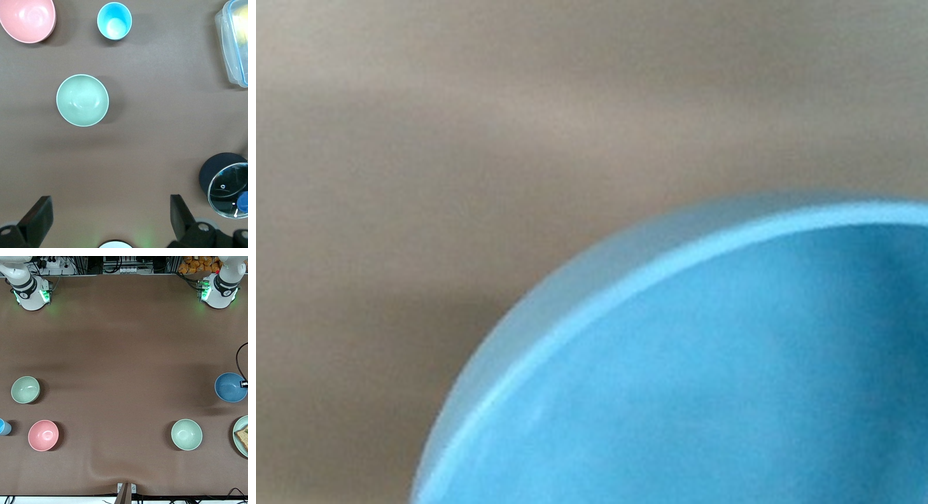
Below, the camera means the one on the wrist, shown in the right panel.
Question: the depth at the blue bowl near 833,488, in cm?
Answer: Estimated at 20 cm.

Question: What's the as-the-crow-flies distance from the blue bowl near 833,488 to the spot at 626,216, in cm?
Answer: Approximately 11 cm.

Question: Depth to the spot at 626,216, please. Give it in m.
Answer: Roughly 0.28 m.

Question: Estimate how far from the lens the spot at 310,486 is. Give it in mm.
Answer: Close to 294 mm.

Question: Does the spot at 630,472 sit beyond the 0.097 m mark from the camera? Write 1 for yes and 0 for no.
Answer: 1

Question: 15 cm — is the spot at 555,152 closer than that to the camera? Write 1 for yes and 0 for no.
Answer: 0

